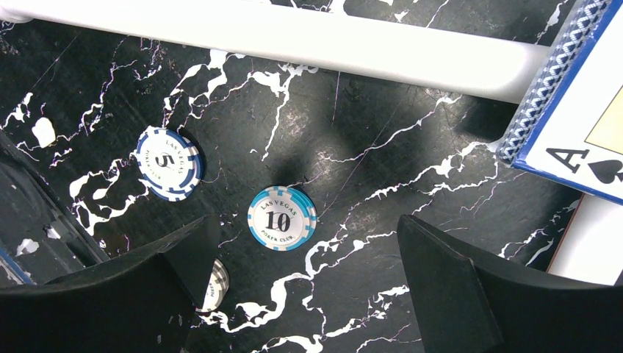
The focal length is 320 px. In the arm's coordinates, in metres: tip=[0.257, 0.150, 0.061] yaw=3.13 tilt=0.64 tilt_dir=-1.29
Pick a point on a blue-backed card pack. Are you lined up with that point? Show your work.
Blue-backed card pack: at (580, 140)
Where the gripper would land if lowered straight down: (324, 190)
Error right in the picture ≈ 0.101 m
Error up in the picture ≈ 0.041 m
Picture right, in the arm's axes = (cos(yaw), sin(yaw)) = (cos(3.13), sin(3.13)) = (-1.000, 0.012)
Picture up, in the arm's axes = (-sin(yaw), cos(yaw)) = (-0.012, -1.000)
Move = error right · picture right + error up · picture up = 0.101 · (-1.000, 0.012) + 0.041 · (-0.012, -1.000) = (-0.101, -0.040) m
New position = tip + move = (0.257, 0.150) + (-0.101, -0.040) = (0.156, 0.110) m
Length of the move = √((-0.101)² + (-0.040)²) = 0.109 m
Lined up (within 0.02 m)? 0.109 ≥ 0.02, so no
